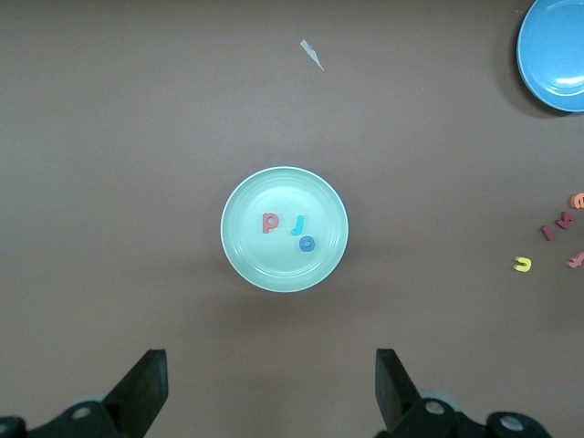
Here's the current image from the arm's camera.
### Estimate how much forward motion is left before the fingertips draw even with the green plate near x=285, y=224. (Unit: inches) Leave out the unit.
15.9

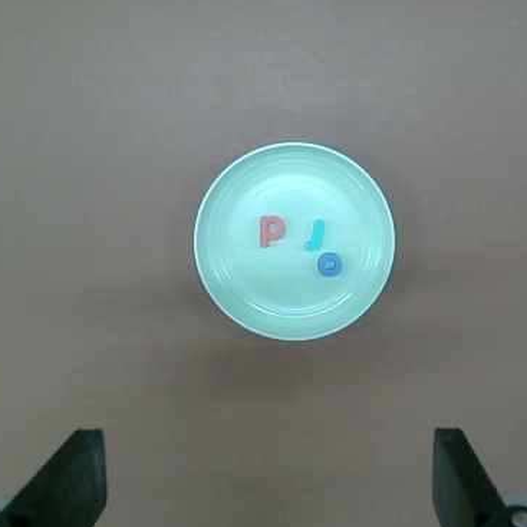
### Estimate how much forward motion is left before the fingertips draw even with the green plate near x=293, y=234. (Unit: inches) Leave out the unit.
15.9

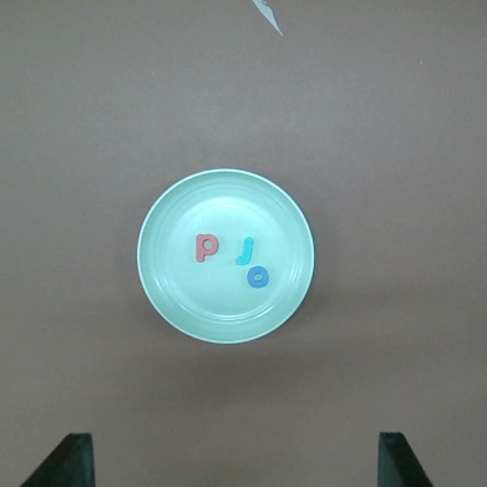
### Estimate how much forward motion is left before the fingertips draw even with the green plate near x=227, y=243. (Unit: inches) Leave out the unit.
15.6

